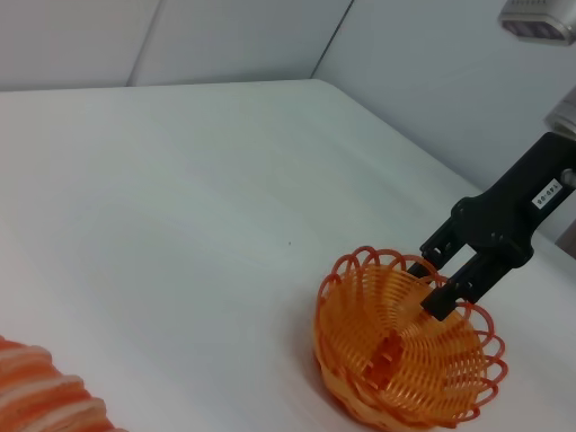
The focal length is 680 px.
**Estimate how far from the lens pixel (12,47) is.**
19.0 in

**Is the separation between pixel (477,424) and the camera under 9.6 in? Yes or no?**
No

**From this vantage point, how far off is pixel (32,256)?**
15.0 in

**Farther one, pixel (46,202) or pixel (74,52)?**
Pixel (74,52)

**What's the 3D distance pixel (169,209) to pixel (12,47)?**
6.2 in

